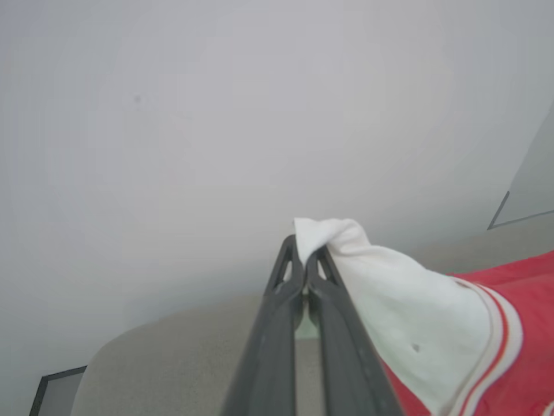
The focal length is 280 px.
As seen in the photo, which lies farther from the camera: the point at (293, 126) or the point at (45, 323)?
the point at (45, 323)
what is distance of the point at (287, 21) to the camera
I need it in inches.
14.3 inches
How much distance separates the camera from the point at (96, 60) (inches)?
14.1 inches
Going by depth from the camera, is the point at (65, 55) the nearer one relative to the point at (445, 185)? Answer yes or no.
yes
Depth to the point at (188, 267), please. I need it in inches.
23.9 inches
